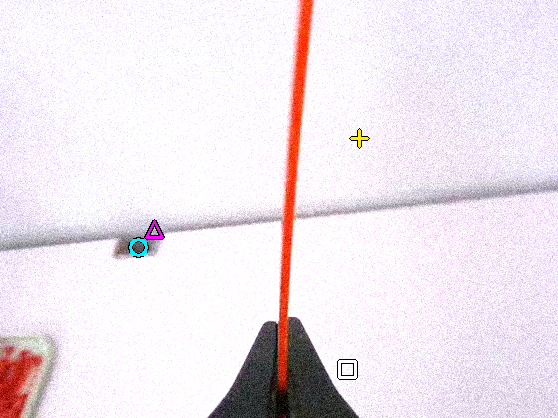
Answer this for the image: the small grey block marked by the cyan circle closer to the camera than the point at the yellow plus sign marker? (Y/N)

N

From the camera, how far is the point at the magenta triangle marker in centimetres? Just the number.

46.4

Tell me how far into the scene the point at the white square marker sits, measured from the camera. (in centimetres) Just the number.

30.9

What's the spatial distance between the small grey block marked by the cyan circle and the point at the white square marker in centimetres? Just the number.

30.4

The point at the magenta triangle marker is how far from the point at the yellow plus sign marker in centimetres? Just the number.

29.7

